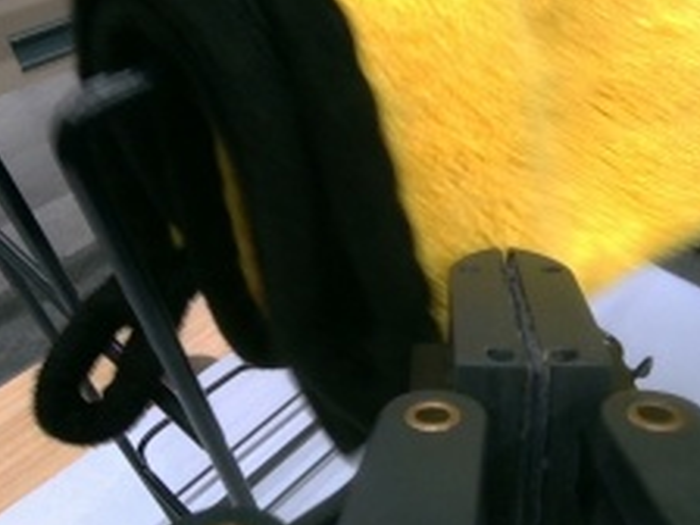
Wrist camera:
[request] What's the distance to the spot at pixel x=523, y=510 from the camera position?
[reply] I'd estimate 0.075 m.
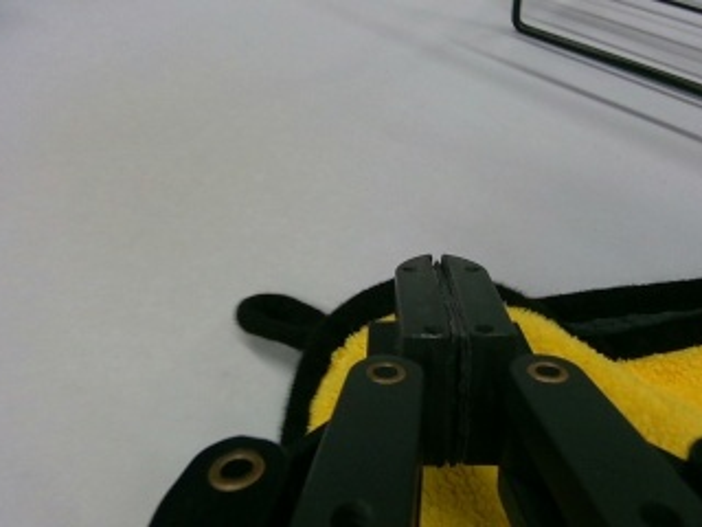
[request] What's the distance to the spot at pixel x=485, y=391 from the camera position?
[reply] I'd estimate 0.078 m.
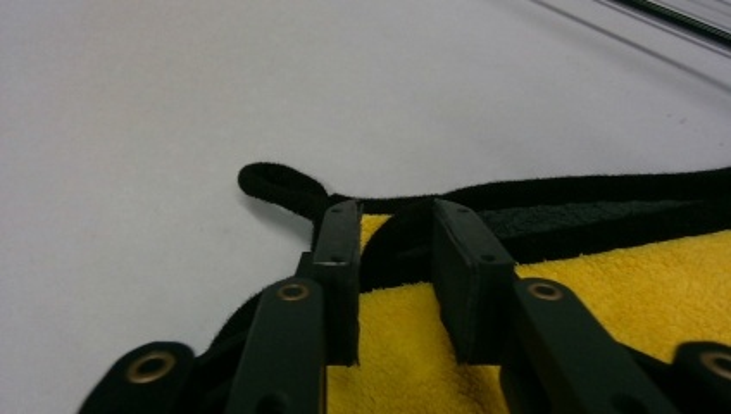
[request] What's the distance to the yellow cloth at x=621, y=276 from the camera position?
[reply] I'd estimate 0.096 m.
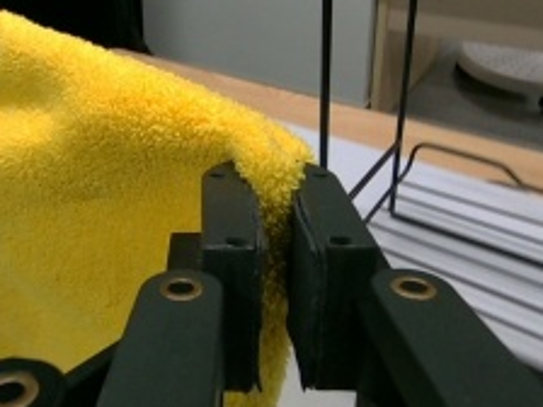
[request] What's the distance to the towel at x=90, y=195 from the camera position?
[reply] I'd estimate 0.139 m.
